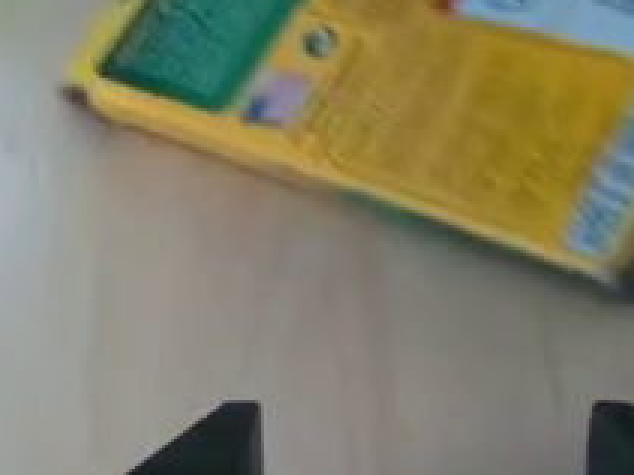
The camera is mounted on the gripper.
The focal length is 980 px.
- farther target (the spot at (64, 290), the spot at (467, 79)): spot at (64, 290)
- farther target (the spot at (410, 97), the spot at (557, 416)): spot at (410, 97)
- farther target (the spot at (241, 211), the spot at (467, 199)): spot at (241, 211)
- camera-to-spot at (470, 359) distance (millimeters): 119
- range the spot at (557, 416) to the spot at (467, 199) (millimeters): 30
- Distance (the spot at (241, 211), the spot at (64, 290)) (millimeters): 32
